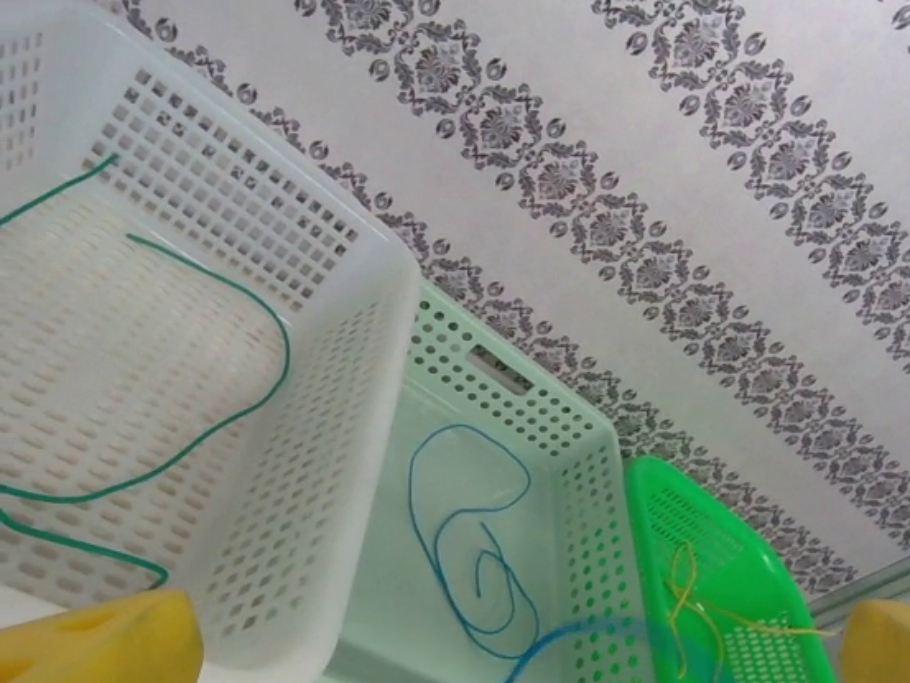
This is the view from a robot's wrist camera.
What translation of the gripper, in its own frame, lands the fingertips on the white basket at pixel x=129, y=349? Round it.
left by 23 cm, down by 7 cm, forward by 28 cm
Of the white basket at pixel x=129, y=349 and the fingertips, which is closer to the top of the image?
the white basket at pixel x=129, y=349
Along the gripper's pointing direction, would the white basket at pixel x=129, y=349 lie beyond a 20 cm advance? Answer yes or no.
yes
